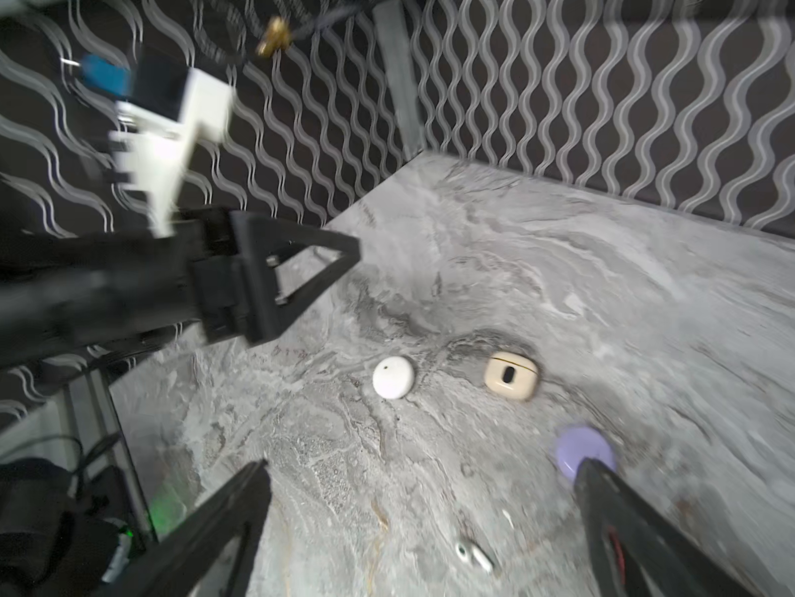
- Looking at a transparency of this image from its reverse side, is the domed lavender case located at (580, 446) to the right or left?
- Left
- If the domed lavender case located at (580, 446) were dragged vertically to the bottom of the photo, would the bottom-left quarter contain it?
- No
